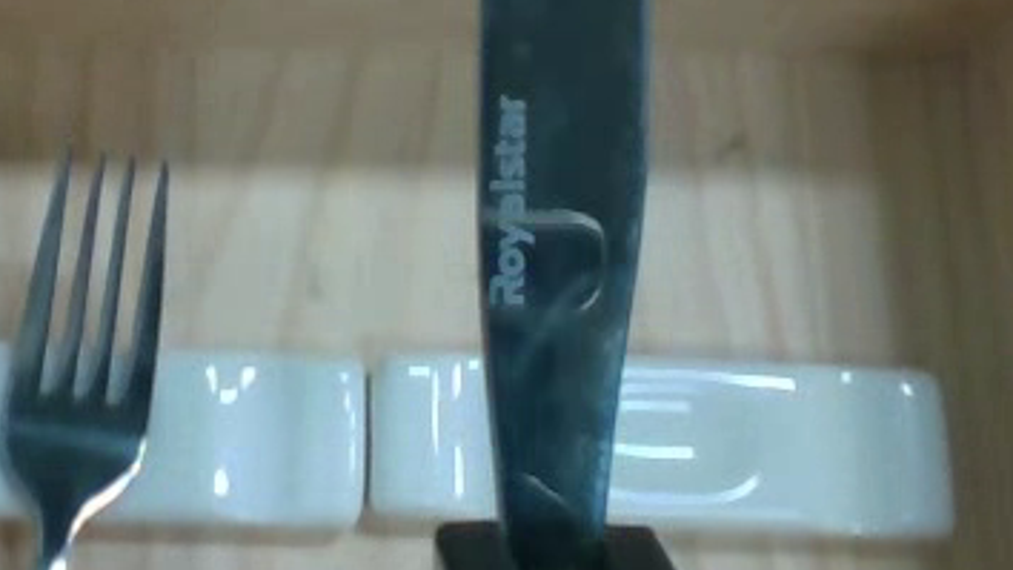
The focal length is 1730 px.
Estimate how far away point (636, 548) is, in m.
0.172
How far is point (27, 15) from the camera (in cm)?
35.9
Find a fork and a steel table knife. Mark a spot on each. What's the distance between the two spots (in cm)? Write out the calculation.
Fork: at (67, 453), depth ≈ 33.1 cm
Steel table knife: at (562, 110), depth ≈ 17.0 cm
Offset in the image plane ≈ 8.2 cm
Depth offset = 33.1 - 17.0 = 16.1 cm
Distance = √(offset in the image plane² + depth offset²) = √(8.2² + 16.1²) = 18.1 cm
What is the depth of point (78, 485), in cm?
32.9
